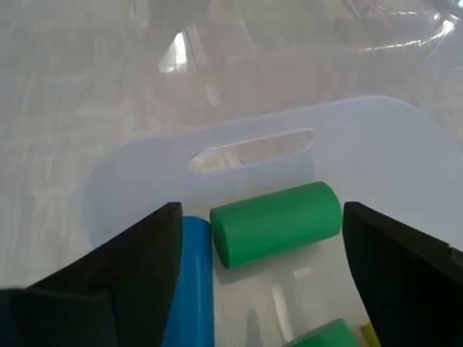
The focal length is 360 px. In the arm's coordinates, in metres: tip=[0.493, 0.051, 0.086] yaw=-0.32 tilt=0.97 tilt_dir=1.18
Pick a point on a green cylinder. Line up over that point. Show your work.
Green cylinder: at (273, 223)
Where the gripper would land: (231, 298)
Gap right in the image ≈ 0.016 m
Gap up in the image ≈ 0.027 m
Image right, in the arm's axes = (cos(yaw), sin(yaw)) = (cos(-0.32), sin(-0.32)) = (0.949, -0.315)
Image up, in the arm's axes = (-sin(yaw), cos(yaw)) = (0.315, 0.949)
Move = gap right × image right + gap up × image up = 0.016 × (0.949, -0.315) + 0.027 × (0.315, 0.949) = (0.024, 0.021) m
Goal = tip + move = (0.493, 0.051) + (0.024, 0.021) = (0.517, 0.072) m
Length of the move = √(0.024² + 0.021²) = 0.032 m
Lined up before moving (within 0.02 m)? 0.032 ≥ 0.02, so no
